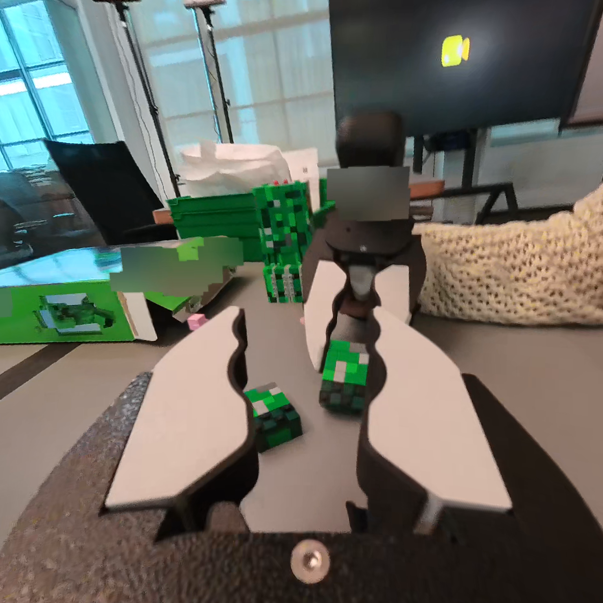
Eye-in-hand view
**Which of the point at (566,359) or the point at (462,423) is the shorter distance from the camera?**
The point at (462,423)

**Which of the point at (7,503) or the point at (593,158) is the shorter distance from the camera?**
The point at (7,503)

**Which of the point at (457,174) or the point at (60,560) is the shorter distance from the camera?**
The point at (60,560)

**How far is the point at (19,44) from where the picture was taken, in cm? A rough figure will do.**
390 cm

